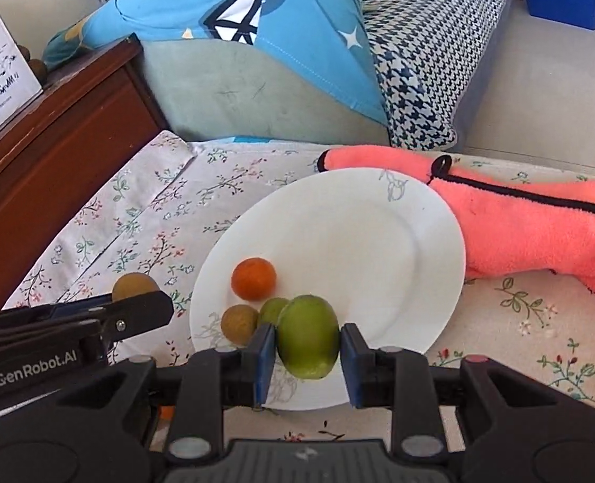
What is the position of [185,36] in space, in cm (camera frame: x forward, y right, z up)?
(41.1, -13.5, 24.3)

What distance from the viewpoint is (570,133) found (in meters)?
0.768

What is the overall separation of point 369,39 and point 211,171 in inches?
9.71

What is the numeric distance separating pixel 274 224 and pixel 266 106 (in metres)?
0.177

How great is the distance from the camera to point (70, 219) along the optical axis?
0.448m

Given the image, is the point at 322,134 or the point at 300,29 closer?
the point at 300,29

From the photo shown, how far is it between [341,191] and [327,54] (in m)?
0.141

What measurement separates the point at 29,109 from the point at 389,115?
16.97 inches

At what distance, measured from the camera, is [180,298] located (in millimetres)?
333

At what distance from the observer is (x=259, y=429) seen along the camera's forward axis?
22.4 cm

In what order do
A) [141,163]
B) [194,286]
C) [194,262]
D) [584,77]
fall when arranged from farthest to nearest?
1. [584,77]
2. [141,163]
3. [194,262]
4. [194,286]

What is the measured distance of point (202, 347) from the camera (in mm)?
272

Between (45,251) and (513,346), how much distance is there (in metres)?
0.483

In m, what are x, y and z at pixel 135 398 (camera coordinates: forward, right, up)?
(0.070, -0.033, -0.032)

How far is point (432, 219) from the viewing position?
26.9 centimetres

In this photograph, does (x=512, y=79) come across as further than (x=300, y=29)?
Yes

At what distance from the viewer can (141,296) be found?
0.169m

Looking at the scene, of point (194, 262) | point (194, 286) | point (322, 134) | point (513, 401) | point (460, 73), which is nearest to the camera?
point (513, 401)

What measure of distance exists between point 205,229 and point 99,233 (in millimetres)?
155

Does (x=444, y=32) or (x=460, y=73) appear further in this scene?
(x=460, y=73)

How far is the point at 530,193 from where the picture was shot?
222mm

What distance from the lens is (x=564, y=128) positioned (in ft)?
2.578

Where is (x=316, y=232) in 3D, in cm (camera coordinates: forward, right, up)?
(32.2, 1.5, 0.7)
